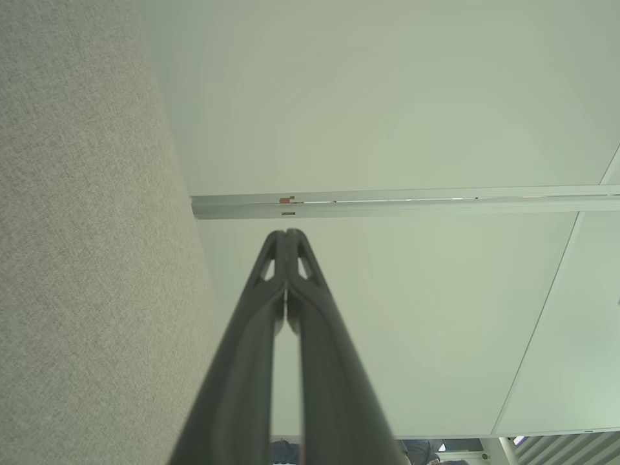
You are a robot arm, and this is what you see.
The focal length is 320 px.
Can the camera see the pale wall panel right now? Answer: Yes
